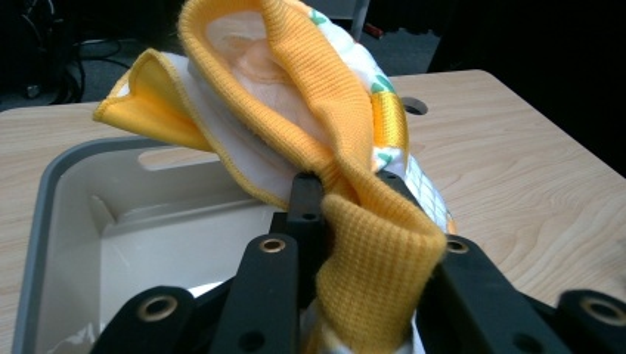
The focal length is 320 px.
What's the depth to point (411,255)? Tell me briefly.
About 6.3 cm from the camera.
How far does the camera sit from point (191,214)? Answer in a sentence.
It's 31.5 cm away.
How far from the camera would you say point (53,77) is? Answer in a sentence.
I'd say 125.1 cm.
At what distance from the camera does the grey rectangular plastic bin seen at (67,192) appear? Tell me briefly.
Estimated at 23.2 cm.
